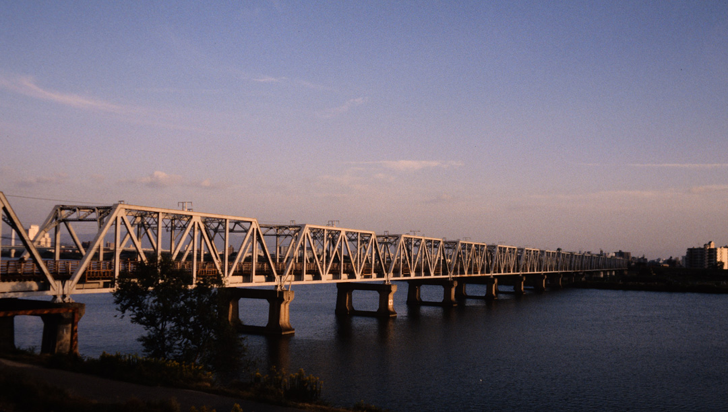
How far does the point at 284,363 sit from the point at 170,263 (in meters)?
18.4

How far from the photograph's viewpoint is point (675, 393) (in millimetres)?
44500

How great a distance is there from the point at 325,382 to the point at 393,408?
25.9 feet

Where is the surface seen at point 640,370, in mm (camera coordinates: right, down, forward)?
(24486, 14590, 53500)

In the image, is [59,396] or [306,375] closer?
[59,396]

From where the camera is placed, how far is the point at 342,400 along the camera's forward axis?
3859cm

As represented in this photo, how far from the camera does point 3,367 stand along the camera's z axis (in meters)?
27.6

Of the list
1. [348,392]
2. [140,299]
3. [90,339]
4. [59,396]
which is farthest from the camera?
[90,339]

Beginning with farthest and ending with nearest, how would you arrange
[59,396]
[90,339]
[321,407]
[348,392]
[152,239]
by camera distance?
[90,339], [152,239], [348,392], [321,407], [59,396]

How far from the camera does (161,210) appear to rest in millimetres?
48094

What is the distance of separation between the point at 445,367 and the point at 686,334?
144 ft

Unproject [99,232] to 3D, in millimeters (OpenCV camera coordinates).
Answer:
(-18493, 1885, 42156)

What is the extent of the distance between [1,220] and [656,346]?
65612 mm

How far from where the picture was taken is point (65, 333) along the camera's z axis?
123 feet

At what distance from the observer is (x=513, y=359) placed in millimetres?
57906

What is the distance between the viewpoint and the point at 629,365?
184 feet

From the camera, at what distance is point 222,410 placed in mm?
24578

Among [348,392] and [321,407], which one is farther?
[348,392]

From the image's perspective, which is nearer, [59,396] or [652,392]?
[59,396]

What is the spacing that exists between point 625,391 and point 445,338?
2857 centimetres

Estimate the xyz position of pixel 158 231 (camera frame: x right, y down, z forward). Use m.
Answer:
(-15.91, 1.99, 46.75)

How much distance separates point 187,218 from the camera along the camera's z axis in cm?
5200

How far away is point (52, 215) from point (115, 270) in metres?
6.76
